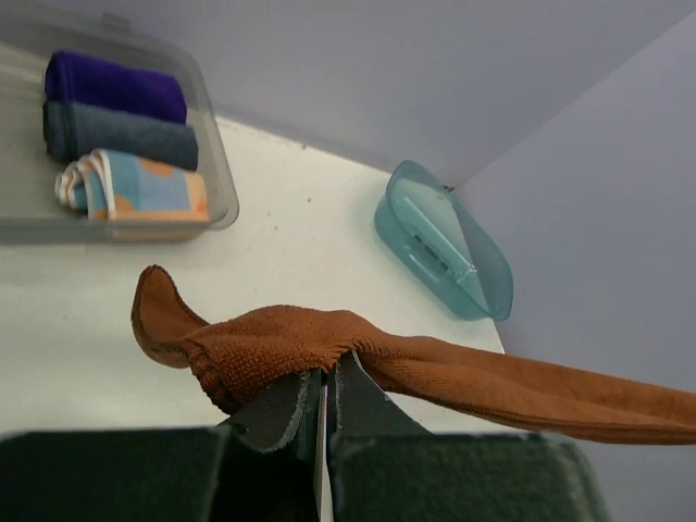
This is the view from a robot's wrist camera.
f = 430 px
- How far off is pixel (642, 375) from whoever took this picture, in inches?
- roughly 30.8 inches
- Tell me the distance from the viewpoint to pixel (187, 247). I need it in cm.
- roughly 58.0 centimetres
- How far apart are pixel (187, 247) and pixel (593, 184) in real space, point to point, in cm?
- roughly 80.2 centimetres
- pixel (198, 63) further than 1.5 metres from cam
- no
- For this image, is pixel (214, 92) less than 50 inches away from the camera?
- yes
